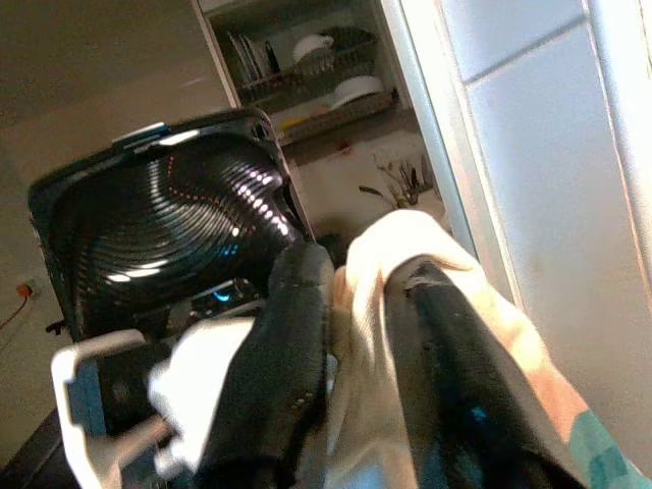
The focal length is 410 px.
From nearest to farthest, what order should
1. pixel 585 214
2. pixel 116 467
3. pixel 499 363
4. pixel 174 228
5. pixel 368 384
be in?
pixel 499 363, pixel 368 384, pixel 116 467, pixel 585 214, pixel 174 228

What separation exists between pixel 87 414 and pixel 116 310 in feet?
2.213

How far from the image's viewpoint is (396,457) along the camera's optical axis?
8.9 centimetres

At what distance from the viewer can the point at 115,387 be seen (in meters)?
0.187

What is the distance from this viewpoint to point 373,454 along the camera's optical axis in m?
0.090

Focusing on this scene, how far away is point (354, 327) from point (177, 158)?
2.619 ft

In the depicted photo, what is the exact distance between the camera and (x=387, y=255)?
0.094 m

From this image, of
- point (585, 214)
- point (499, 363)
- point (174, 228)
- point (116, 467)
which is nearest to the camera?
point (499, 363)

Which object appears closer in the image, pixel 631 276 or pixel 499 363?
pixel 499 363

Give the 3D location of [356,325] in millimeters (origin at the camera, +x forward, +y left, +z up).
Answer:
(90, -7, -19)

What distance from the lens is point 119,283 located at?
780 millimetres

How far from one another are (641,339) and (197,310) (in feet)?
2.391

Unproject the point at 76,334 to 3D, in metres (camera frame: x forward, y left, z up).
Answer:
(0.787, 0.477, -0.182)

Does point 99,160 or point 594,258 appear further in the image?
point 99,160

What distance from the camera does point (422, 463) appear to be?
65 millimetres

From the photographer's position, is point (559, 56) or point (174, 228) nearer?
point (559, 56)

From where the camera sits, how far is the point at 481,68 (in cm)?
28.6

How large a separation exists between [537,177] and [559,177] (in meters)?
0.023

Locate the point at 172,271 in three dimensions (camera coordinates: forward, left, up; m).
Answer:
(0.785, 0.292, -0.060)

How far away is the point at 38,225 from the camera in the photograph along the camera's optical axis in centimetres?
77.9

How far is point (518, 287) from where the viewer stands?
0.327 m

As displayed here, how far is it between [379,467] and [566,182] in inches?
8.28

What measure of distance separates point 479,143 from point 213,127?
24.88 inches
